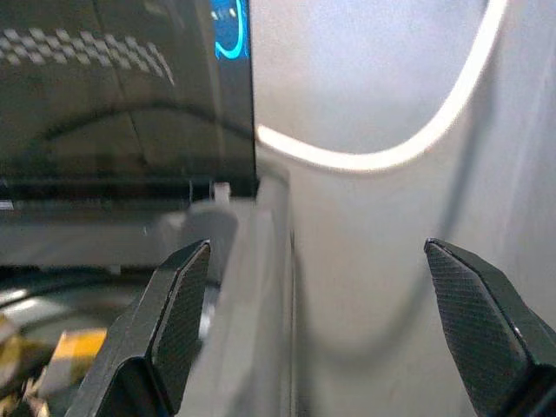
The estimated depth of the spot at pixel (393, 34) from the camera is 17.1 inches.
From where the picture was taken, the wall seen at (365, 69) is about 17.9 inches away.
Measured from the camera, the closer of the white hose seen at (392, 151) and the spot at pixel (129, 374) is the spot at pixel (129, 374).
The spot at pixel (69, 322) has a depth from the camera of 18.6 inches.
From the lens, the spot at pixel (432, 201) is about 20.5 inches away.
The spot at pixel (324, 160) is at a depth of 12.9 inches.
The spot at pixel (244, 269) sits 9.1 inches from the camera.
Going straight from the spot at pixel (324, 160) to the white hose seen at (392, 151) covers 2.8 inches.
